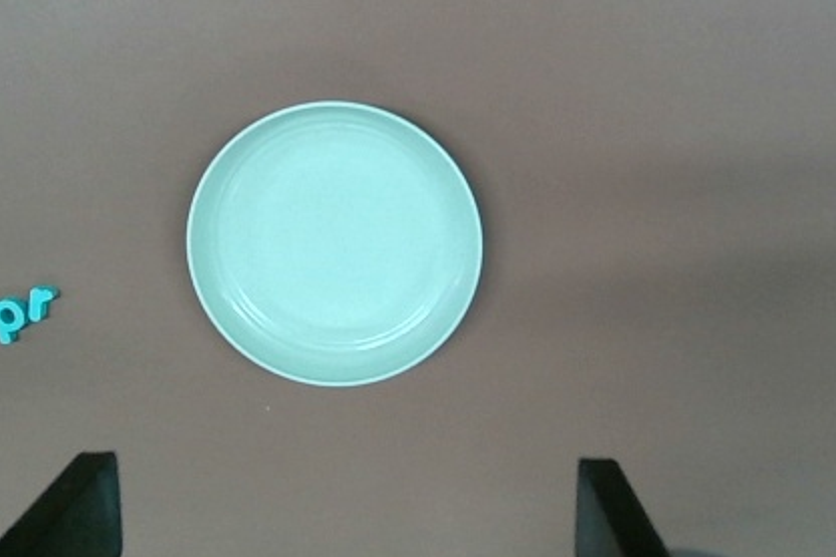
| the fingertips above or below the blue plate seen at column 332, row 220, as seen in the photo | below |
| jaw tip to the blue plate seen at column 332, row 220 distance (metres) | 0.38 |
